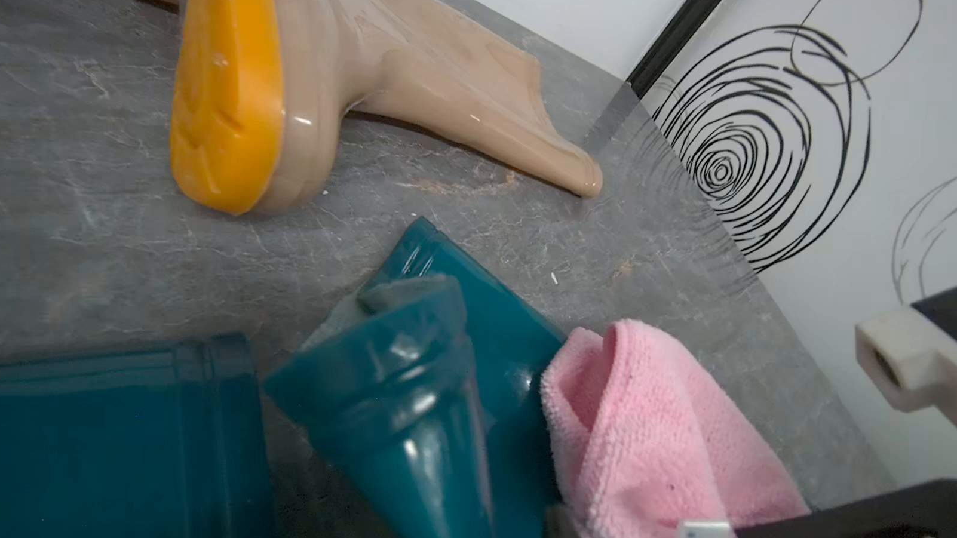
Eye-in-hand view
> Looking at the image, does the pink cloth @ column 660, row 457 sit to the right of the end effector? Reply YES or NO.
YES
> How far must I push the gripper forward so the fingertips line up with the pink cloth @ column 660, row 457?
38mm
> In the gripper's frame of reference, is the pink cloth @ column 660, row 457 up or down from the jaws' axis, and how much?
24mm down
